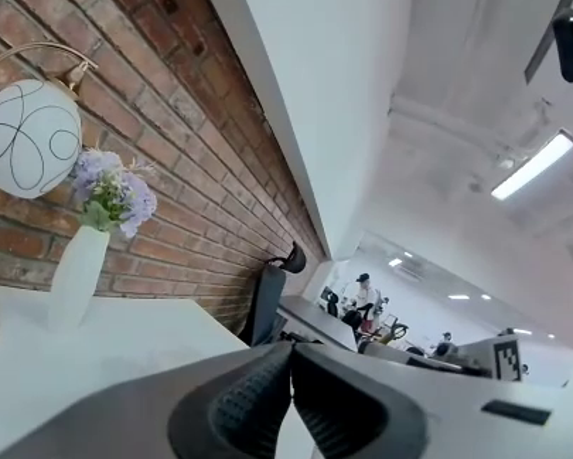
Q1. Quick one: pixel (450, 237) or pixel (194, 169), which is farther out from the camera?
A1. Pixel (450, 237)

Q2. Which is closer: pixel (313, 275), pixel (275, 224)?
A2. Pixel (275, 224)

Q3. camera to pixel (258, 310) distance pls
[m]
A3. 1.076 m

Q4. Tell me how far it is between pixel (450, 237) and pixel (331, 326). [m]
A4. 2.467 m

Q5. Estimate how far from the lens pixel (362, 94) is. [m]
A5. 1.031 m

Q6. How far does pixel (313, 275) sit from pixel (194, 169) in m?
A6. 2.833 m

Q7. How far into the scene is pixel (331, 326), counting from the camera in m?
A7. 1.912 m

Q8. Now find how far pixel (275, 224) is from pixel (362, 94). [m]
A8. 0.879 m

